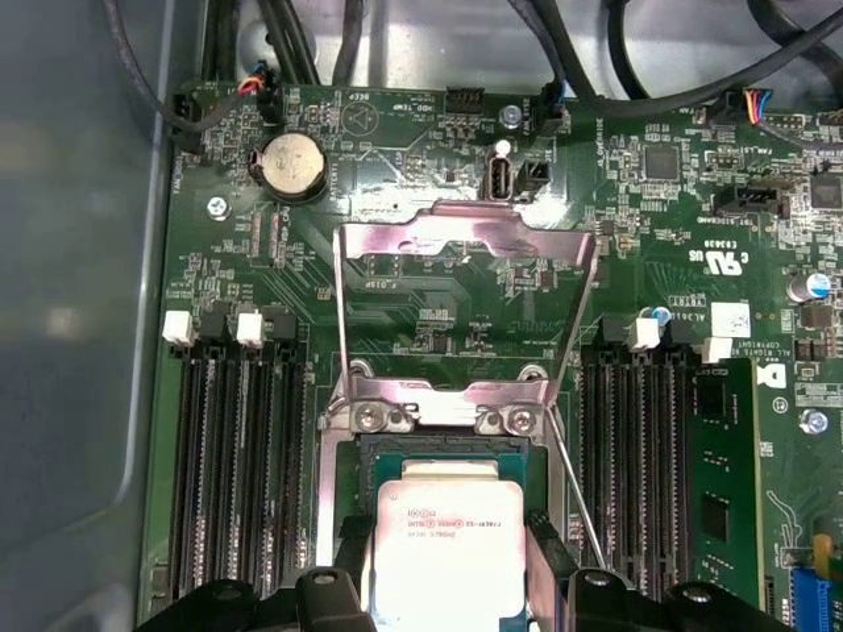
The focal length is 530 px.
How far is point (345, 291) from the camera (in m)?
0.163
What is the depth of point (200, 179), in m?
0.169
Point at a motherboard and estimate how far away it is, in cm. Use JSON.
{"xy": [698, 402], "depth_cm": 15.8}
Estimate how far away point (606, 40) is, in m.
0.194
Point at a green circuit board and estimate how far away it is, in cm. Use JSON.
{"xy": [457, 316], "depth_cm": 16.8}
